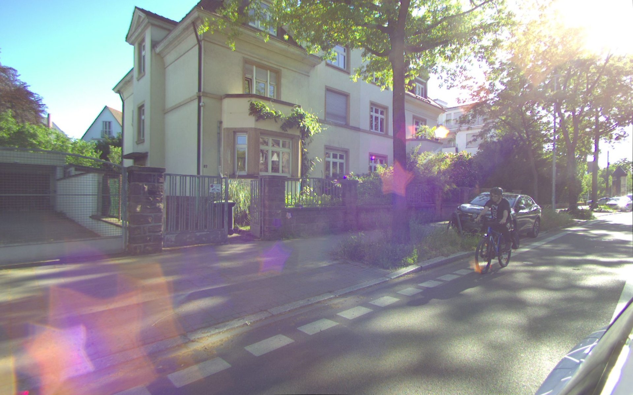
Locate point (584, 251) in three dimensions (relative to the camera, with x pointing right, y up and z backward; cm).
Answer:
(729, -151, -876)

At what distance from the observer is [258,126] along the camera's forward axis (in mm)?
13443

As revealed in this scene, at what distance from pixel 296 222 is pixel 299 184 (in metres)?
5.59

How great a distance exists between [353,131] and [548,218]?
10.6 meters

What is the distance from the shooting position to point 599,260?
303 inches

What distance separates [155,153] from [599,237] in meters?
18.9

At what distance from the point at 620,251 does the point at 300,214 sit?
29.2 ft

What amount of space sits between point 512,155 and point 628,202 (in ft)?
56.4

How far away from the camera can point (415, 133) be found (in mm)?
24540

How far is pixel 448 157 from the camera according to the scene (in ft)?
71.6

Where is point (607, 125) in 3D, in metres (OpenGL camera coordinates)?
(28.29, 6.29, -31.33)

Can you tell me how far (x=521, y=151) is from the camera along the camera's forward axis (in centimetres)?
2826

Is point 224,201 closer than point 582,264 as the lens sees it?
No

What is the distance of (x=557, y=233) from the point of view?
13.2 meters

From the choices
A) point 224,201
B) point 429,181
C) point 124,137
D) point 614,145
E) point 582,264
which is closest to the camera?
point 582,264

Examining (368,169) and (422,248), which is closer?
(422,248)

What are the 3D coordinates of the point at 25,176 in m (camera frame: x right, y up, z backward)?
(-16.02, 0.94, -18.31)

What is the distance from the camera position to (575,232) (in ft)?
44.1

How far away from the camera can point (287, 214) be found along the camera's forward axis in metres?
9.67

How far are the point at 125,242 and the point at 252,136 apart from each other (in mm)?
7331

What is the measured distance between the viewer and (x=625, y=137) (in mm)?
31600

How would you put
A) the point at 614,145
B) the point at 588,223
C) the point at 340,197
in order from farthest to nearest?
the point at 614,145, the point at 588,223, the point at 340,197
